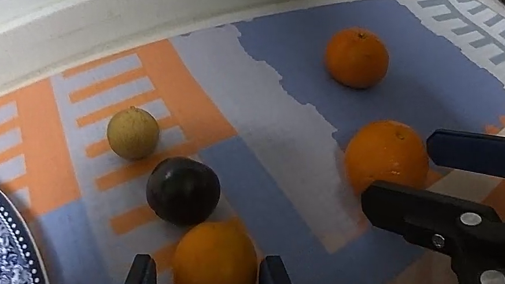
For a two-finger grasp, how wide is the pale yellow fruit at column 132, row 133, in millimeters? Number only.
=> 25
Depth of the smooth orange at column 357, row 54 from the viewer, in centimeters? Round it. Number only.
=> 19
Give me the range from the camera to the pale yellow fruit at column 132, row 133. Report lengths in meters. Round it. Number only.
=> 0.17
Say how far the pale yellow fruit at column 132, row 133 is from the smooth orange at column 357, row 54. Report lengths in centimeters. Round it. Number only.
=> 14
